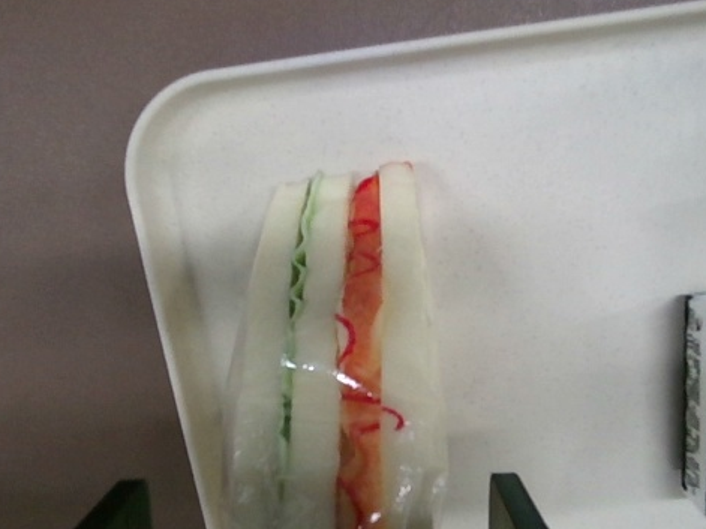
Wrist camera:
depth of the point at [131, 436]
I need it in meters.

0.228

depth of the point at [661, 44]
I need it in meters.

0.179

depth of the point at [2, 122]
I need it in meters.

0.210

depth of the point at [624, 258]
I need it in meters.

0.192

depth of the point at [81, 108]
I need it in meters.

0.206

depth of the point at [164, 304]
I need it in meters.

0.203

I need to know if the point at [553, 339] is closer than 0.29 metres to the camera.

yes

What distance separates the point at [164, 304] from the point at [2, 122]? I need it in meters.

0.084

